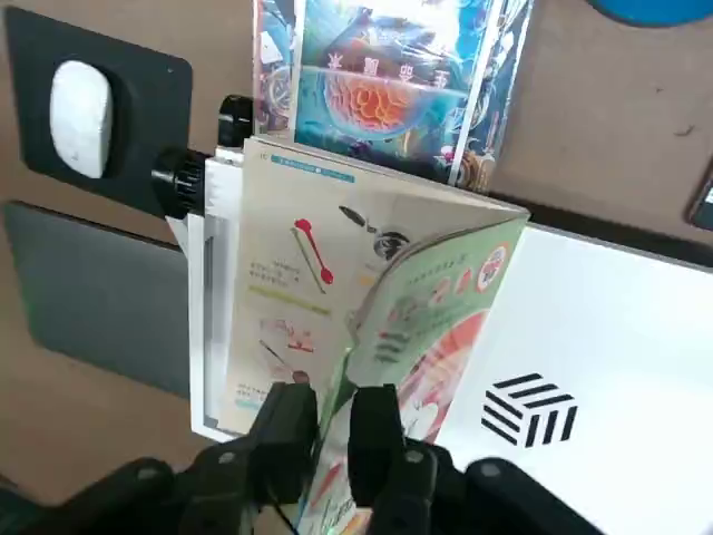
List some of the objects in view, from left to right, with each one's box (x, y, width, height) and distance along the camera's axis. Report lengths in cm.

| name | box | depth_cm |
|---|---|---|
| dark gray laptop | [2, 202, 187, 196] | 51.9 |
| black mouse pad | [4, 7, 188, 209] | 40.5 |
| white computer mouse | [50, 60, 63, 118] | 40.6 |
| colorful book | [291, 0, 213, 183] | 32.6 |

